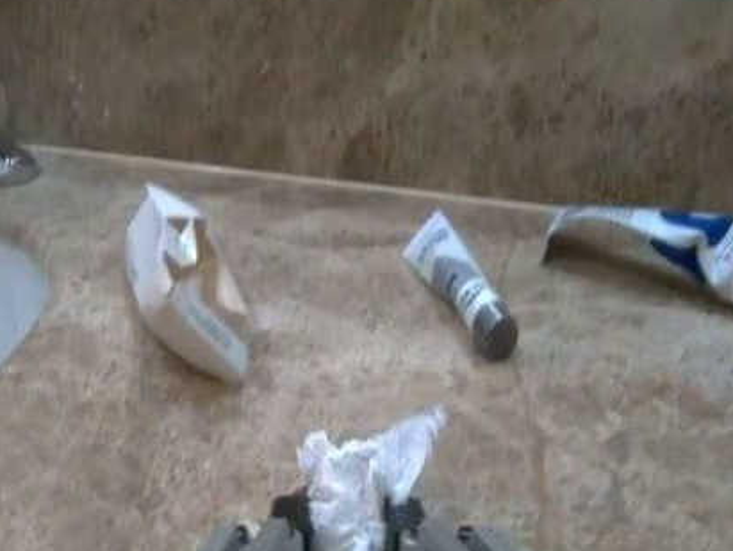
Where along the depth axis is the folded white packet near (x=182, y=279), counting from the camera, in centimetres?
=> 28.4
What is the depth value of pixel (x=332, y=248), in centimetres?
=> 41.6
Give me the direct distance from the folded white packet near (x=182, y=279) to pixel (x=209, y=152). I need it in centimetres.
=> 26.4
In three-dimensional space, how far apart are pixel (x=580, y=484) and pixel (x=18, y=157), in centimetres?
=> 50.7
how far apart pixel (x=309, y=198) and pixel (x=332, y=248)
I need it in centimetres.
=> 7.7
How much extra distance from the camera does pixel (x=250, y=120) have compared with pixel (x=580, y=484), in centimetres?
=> 26.1
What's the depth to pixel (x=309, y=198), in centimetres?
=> 48.1
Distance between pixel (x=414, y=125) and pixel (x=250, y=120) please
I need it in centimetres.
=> 14.5
